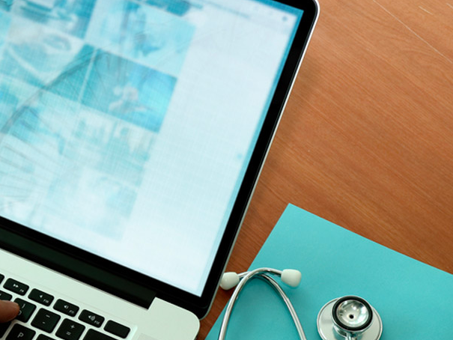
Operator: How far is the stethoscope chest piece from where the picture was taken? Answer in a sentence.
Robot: The camera is separated from the stethoscope chest piece by 66.9 centimetres.
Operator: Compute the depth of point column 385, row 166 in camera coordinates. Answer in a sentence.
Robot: From where the picture was taken, point column 385, row 166 is about 76.6 centimetres away.
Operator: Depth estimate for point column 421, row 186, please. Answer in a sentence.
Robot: Point column 421, row 186 has a depth from the camera of 75.8 centimetres.
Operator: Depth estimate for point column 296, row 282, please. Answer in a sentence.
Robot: Along the camera's viewing axis, point column 296, row 282 is 69.3 centimetres out.
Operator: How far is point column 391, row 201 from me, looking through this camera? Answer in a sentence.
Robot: Point column 391, row 201 lies at roughly 75.3 centimetres from the camera.
